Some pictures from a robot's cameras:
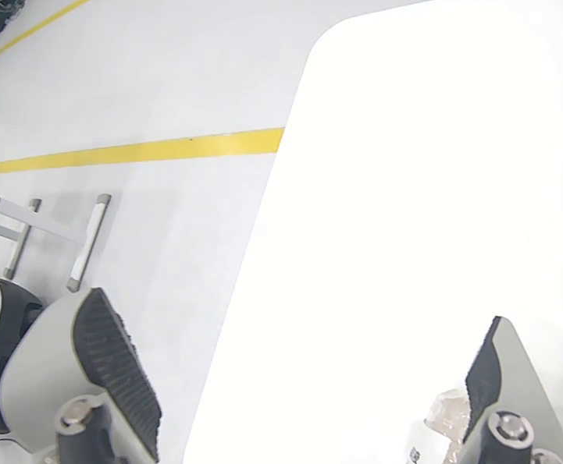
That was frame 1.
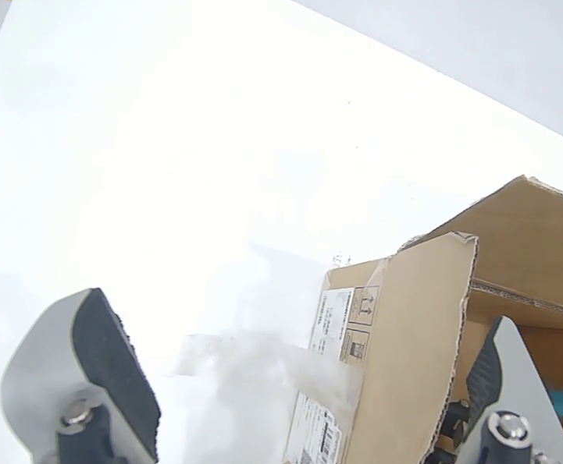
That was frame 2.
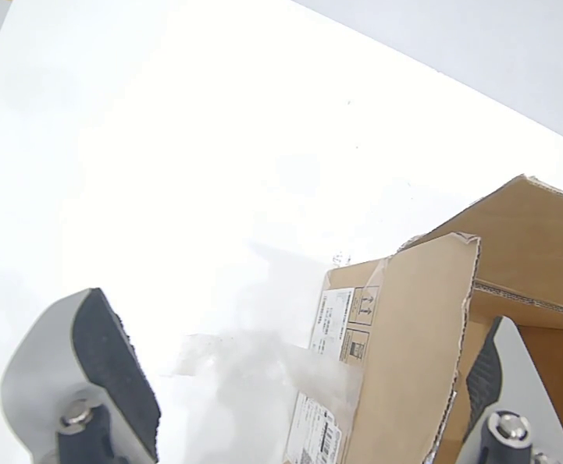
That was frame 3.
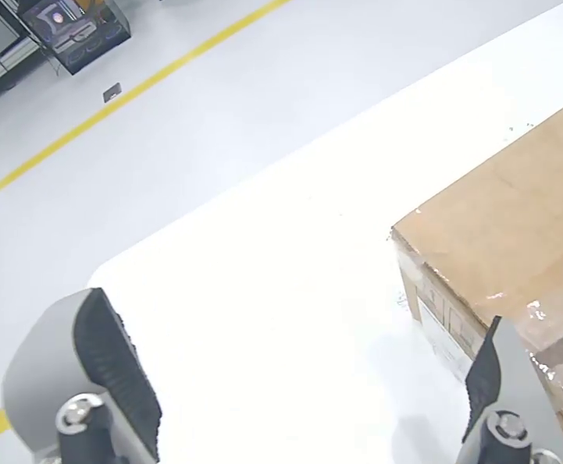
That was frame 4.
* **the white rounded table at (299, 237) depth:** 19 inches
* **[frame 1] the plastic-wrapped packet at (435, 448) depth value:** 8 inches
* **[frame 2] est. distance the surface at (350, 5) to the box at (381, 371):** 51 inches
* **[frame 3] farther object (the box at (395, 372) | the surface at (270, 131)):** The surface at (270, 131)
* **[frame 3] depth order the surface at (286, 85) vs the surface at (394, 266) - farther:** The surface at (286, 85)
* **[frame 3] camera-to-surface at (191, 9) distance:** 18 inches
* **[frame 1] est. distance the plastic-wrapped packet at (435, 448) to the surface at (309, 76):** 17 inches
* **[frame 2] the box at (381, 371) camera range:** 9 inches
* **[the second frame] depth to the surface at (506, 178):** 20 inches
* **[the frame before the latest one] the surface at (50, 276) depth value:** 15 inches
